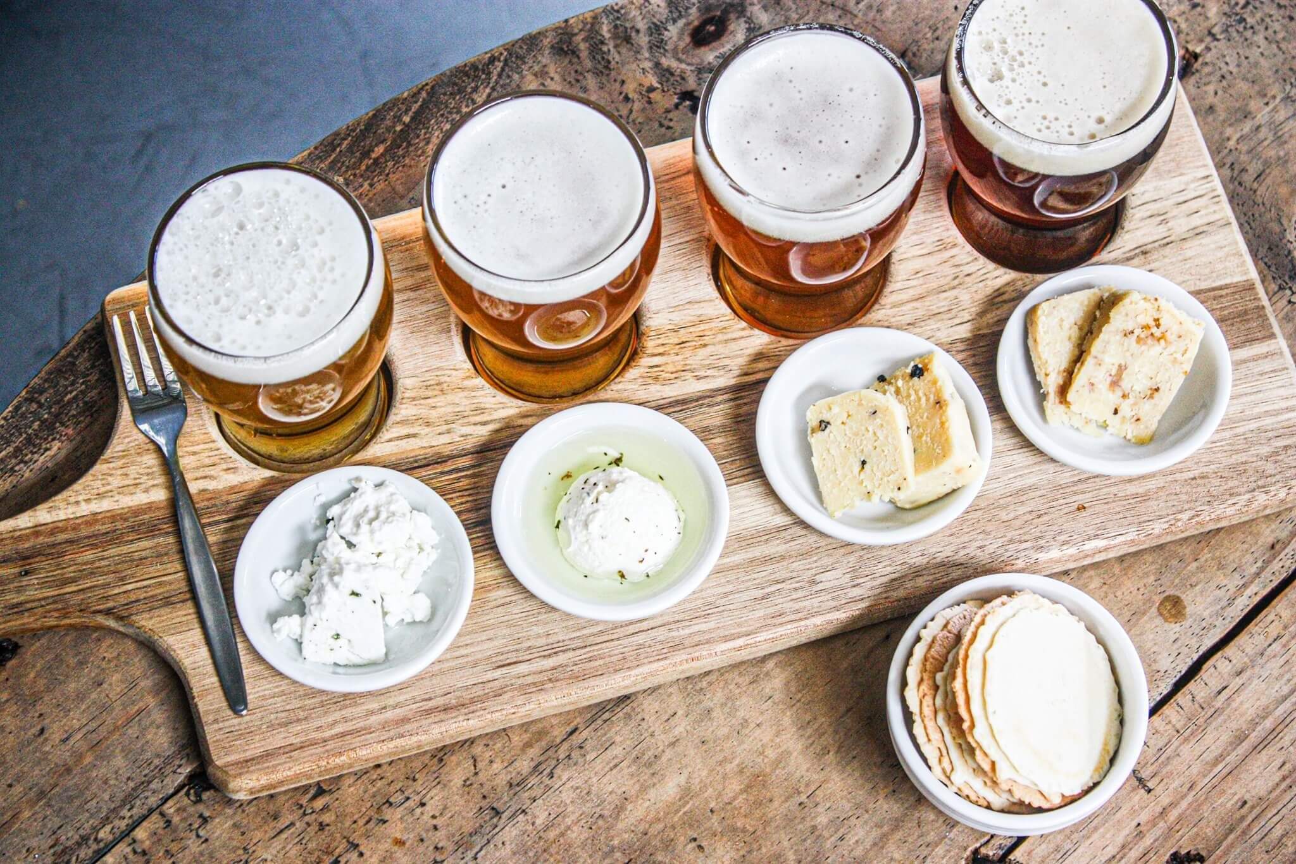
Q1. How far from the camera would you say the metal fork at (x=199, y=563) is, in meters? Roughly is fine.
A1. That's 0.54 meters.

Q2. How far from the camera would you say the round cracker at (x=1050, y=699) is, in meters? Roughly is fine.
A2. That's 0.53 meters.

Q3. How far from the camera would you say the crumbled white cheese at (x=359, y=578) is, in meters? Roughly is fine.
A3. That's 0.53 meters.

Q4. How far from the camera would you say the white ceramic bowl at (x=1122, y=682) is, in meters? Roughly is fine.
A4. That's 0.54 meters.

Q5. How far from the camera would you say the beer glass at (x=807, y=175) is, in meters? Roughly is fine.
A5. That's 0.52 meters.

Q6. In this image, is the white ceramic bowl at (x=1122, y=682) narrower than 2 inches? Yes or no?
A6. no

